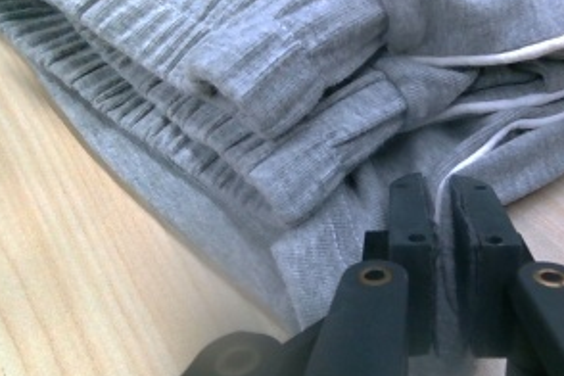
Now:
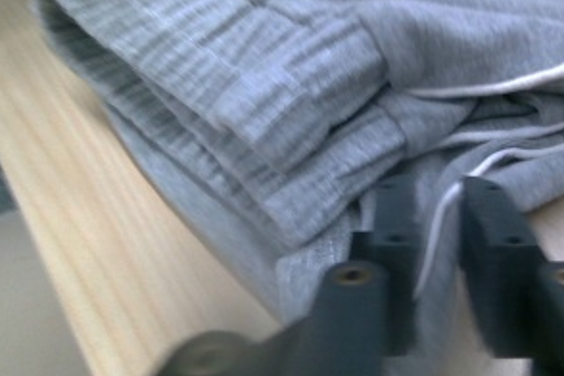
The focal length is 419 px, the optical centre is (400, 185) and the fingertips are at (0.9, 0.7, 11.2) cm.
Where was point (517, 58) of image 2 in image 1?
[522, 26]
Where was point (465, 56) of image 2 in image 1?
[469, 20]
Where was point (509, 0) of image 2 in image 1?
out of view
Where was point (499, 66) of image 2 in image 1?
[504, 34]
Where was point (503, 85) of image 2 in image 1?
[508, 54]
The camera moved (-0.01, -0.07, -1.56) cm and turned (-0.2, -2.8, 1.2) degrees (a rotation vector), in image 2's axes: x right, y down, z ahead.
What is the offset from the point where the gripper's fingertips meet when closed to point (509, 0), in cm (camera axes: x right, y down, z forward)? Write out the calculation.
Match in image 1: out of view, so can't triangulate
Depth by eye ~ 13.5 cm
Right of the camera = (x - centre x) * depth / focal length = (509 - 400) * 13.5 / 419 = 3.5 cm
Down from the camera = (y - centre y) * depth / focal length = (0 - 185) * 13.5 / 419 = -6.0 cm
Offset = (right, down, depth) - fingertips = (3.5, -6.0, 13.5) - (0.9, 0.7, 11.2) = (2.6, -6.7, 2.3) cm
Would closing now pinch that exact spot? no
